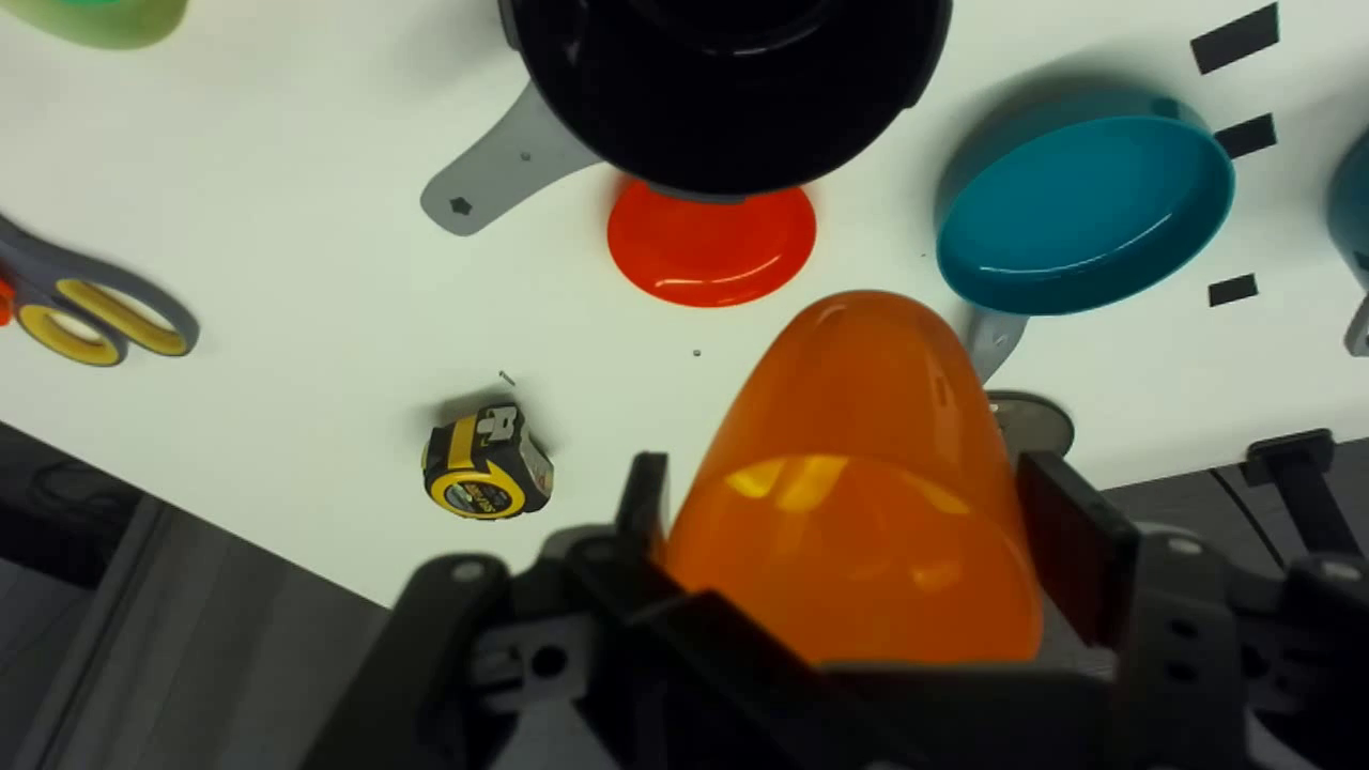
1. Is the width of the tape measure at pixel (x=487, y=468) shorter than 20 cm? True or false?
True
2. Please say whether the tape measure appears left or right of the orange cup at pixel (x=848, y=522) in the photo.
left
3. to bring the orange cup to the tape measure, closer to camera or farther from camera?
farther
